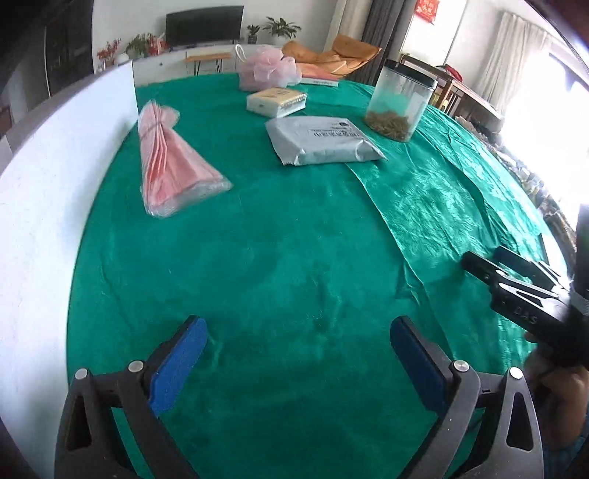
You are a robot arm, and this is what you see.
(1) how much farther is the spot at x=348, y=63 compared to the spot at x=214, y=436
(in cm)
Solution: 140.4cm
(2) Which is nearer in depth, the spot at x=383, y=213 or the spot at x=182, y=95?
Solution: the spot at x=383, y=213
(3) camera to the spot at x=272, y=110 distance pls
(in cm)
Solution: 24.9cm
